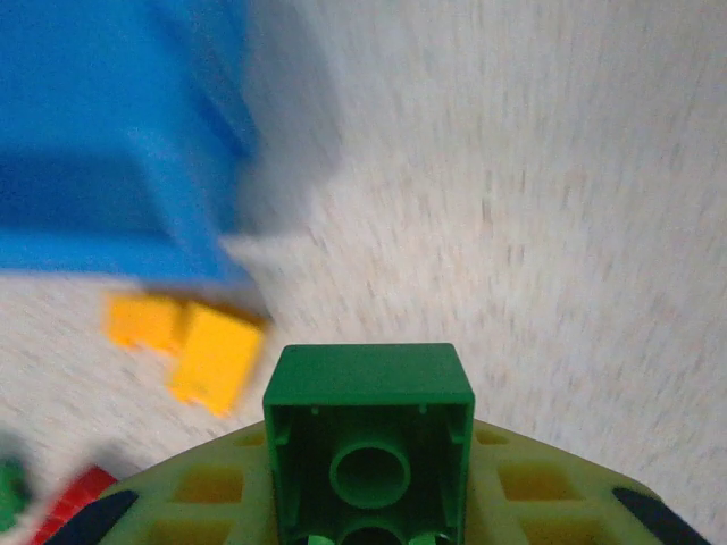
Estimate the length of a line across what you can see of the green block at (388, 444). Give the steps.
Actual size ≈ 3.0 cm
Edges: (268, 444), (469, 444)
Size in the image = 469 − 268 = 201 px
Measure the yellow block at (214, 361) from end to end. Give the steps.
Actual size ≈ 4.0 cm
Edges: (203, 403), (228, 313)
Size in the image = √((228 − 203)² + (403 − 313)²) = 93 px
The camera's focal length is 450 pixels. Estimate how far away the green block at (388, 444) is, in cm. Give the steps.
Depth = focal length × actual size / size in the image = 450 × 3.0 / 201 = 6.7 cm
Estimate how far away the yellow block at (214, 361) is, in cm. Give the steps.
Depth = focal length × actual size / size in the image = 450 × 4.0 / 93 = 19.4 cm
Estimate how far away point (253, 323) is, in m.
0.213
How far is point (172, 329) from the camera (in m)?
0.188
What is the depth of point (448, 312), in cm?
22.4
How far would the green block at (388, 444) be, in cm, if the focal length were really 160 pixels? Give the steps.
Depth = focal length × actual size / size in the image = 160 × 3.0 / 201 = 2.4 cm
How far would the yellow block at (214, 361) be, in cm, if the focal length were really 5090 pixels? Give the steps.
Depth = focal length × actual size / size in the image = 5090 × 4.0 / 93 = 218.9 cm
